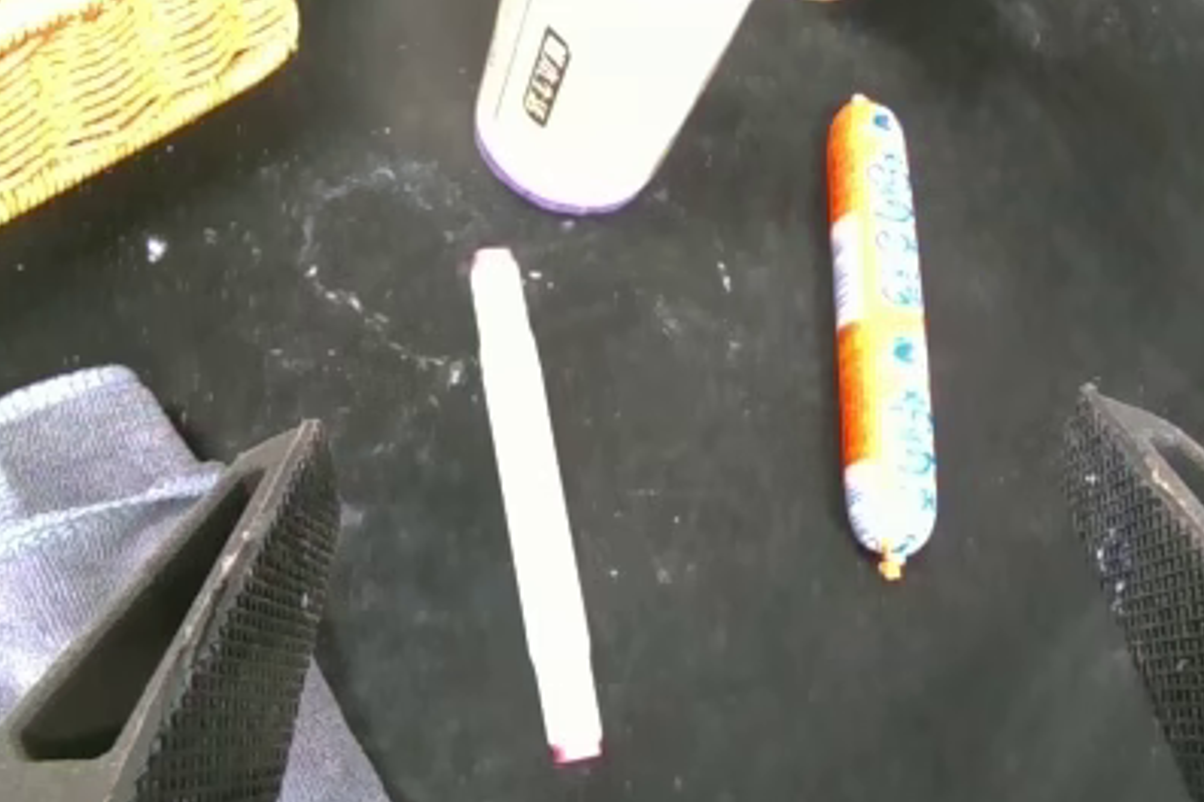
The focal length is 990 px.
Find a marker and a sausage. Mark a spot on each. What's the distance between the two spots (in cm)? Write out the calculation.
Marker: pixel (527, 508), depth ≈ 28.1 cm
Sausage: pixel (880, 326), depth ≈ 31.8 cm
Gap in the image plane ≈ 12.5 cm
Depth gap = 31.8 − 28.1 = 3.7 cm
Straight-line distance = √(gap in the image plane² + depth gap²) = √(12.5² + 3.7²) = 13.0 cm
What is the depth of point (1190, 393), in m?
0.386
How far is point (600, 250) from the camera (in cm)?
32.5
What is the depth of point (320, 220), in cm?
29.8
